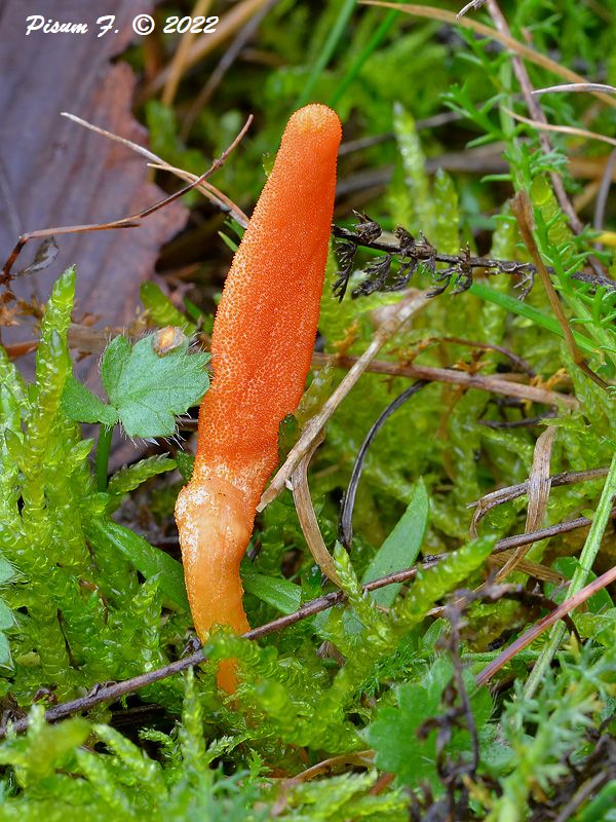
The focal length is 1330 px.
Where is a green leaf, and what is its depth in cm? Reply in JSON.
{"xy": [410, 721], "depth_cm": 8.5}
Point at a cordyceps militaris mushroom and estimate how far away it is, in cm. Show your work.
Position in the image: (258, 368)
Edge pixels: (221, 684), (315, 105)
Span in pixels = √((315 − 221)² + (684 − 105)²) = 587 px
True span ≈ 4.2 cm
Distance from the camera = focal length × true span ÷ span in pixels = 1330 × 4.2 ÷ 587 = 9.5 cm
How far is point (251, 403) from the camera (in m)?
0.095
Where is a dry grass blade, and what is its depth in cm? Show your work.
Position in the image: (454, 378)
Edge pixels: (314, 356), (577, 401)
Span in pixels = √((577 − 314)² + (401 − 356)²) = 267 px
True span ≈ 2.3 cm
Distance from the camera = focal length × true span ÷ span in pixels = 1330 × 2.3 ÷ 267 = 11.5 cm
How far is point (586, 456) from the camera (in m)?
0.107
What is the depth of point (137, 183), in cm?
14.3
